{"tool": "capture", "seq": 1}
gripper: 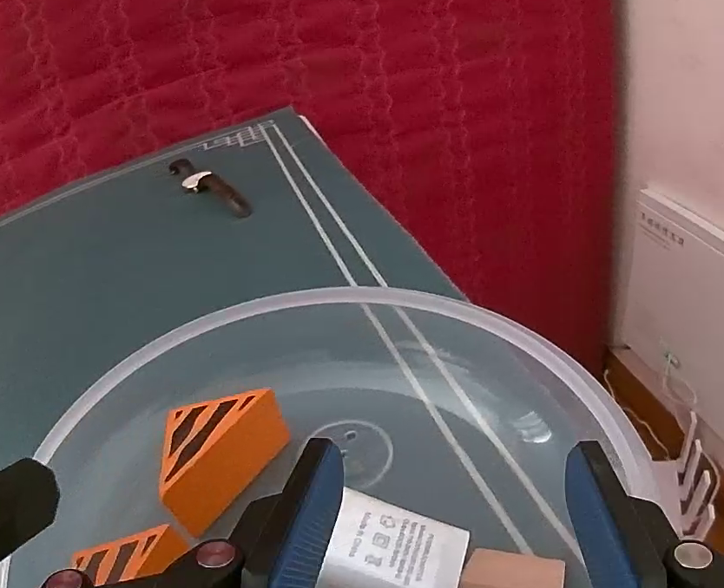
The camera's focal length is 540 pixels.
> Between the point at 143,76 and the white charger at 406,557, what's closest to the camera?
the white charger at 406,557
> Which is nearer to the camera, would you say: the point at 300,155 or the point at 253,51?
the point at 300,155
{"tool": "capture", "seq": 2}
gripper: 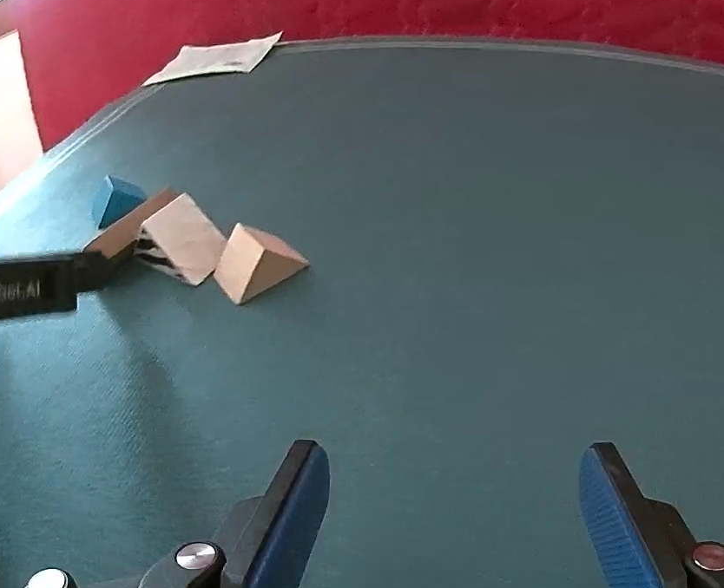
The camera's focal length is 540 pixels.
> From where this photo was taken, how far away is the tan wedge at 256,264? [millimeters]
227 millimetres
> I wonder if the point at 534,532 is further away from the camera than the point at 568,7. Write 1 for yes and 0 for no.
0
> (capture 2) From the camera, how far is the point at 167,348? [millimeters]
217 millimetres
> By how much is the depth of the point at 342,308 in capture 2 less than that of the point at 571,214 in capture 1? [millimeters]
600 millimetres
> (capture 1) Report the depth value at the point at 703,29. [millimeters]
536 millimetres
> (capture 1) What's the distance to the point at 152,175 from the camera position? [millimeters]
523 millimetres
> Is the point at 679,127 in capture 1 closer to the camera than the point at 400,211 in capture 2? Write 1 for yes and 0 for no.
0
